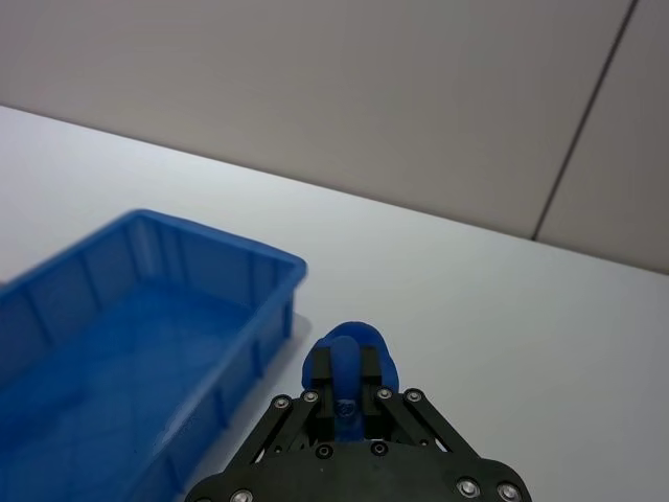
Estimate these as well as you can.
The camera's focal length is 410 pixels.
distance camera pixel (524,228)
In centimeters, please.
I'd estimate 53.0 cm.

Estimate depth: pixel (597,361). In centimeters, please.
I'd estimate 37.0 cm.

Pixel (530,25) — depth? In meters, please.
0.413 m from the camera.

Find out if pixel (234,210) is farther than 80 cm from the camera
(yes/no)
no

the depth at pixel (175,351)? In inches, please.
Roughly 13.2 in.

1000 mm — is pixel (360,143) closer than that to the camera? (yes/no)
yes

